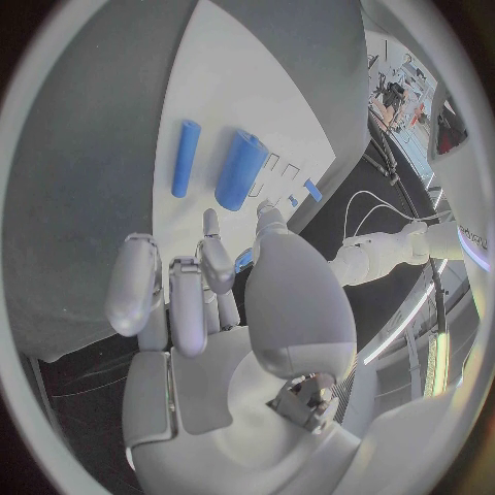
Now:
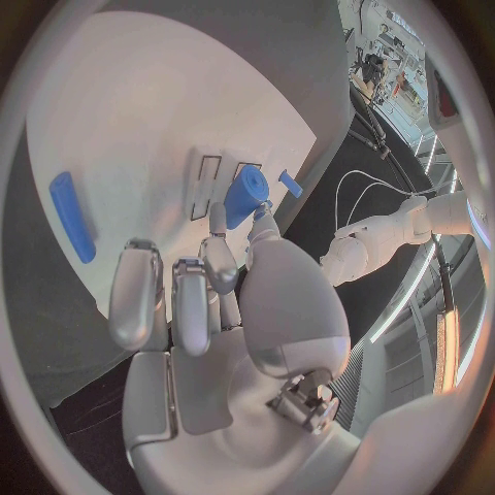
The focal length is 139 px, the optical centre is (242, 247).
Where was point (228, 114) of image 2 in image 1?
[286, 130]
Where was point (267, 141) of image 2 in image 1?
[303, 153]
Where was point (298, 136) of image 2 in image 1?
[323, 153]
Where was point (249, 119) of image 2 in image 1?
[296, 135]
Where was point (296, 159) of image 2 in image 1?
[318, 171]
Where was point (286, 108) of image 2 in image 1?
[318, 132]
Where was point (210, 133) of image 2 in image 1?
[275, 139]
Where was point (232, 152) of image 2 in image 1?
[282, 155]
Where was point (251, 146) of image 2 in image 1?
[292, 154]
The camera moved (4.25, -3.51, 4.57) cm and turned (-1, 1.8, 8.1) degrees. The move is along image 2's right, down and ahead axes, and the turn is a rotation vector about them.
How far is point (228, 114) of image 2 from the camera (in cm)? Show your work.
Match in image 1: (286, 130)
Lens distortion: too large to triangulate
Estimated depth ≈ 9.0 cm
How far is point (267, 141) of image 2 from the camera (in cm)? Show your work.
Match in image 1: (303, 153)
Lens distortion: too large to triangulate
Estimated depth ≈ 14.3 cm
